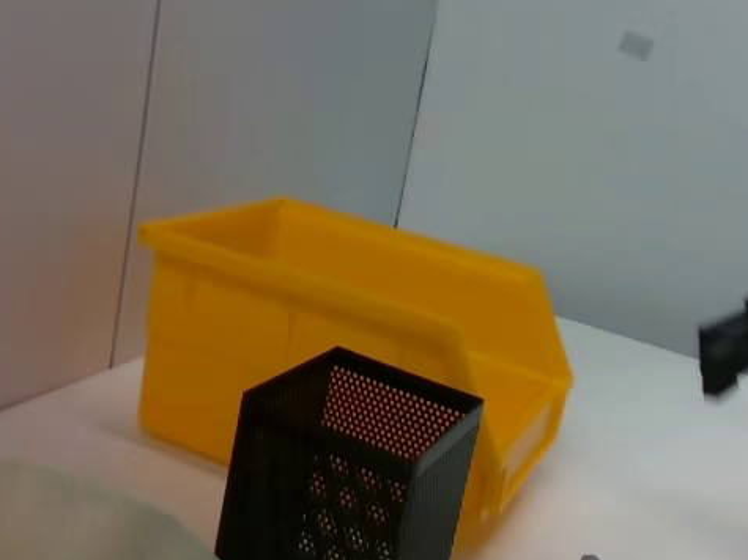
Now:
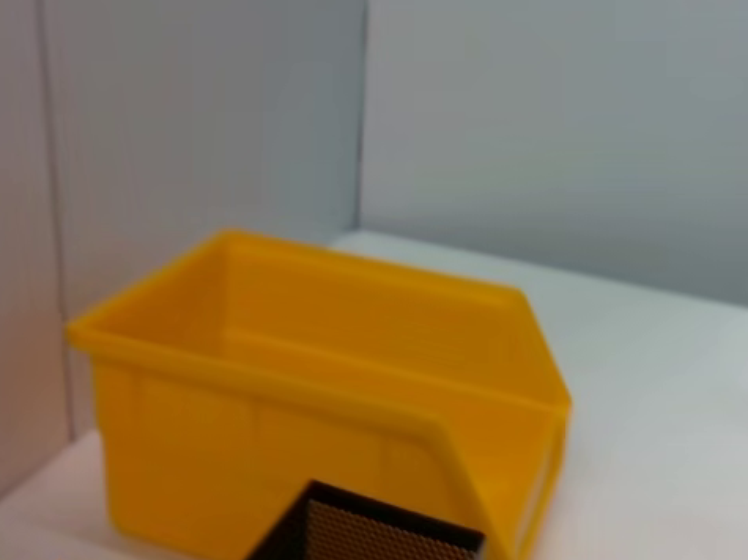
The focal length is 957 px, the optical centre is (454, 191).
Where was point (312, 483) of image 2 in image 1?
[336, 349]
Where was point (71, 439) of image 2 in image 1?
[110, 365]
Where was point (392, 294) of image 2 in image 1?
[421, 264]
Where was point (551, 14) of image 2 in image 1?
[594, 87]
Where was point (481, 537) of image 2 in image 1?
[476, 401]
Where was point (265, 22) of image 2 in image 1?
[339, 44]
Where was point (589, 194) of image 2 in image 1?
[612, 260]
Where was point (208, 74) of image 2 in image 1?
[284, 73]
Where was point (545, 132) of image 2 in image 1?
[577, 196]
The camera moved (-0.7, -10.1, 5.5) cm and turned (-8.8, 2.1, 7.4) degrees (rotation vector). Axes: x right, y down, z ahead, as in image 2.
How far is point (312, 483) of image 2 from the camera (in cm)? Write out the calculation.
Same point in image 1: (336, 349)
Lens distortion: small
Corrected for the turn = (336, 349) rotated by (8.8, -2.1, -7.4) degrees = (314, 217)
Parallax in y = 217 - 483 = -266 px
Pixels from centre = 217 - 191 = 26 px
Depth = (focal length * move down - pixels from centre * move ahead) / parallax = (957 * (-10.1) - 26 * 5.5) / (-266) = (-9665.7 - 143) / (-266) = -9808.7 / (-266) = 36.9 cm
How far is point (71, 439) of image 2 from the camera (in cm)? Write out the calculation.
Same point in image 1: (110, 365)
Lens distortion: small
Corrected for the turn = (110, 365) rotated by (8.8, -2.1, -7.4) degrees = (93, 262)
Parallax in y = 262 - 439 = -177 px
Pixels from centre = 262 - 191 = 71 px
Depth = (focal length * move down - pixels from centre * move ahead) / parallax = (957 * (-10.1) - 71 * 5.5) / (-177) = (-9665.7 - 390.5) / (-177) = -10056.2 / (-177) = 56.8 cm
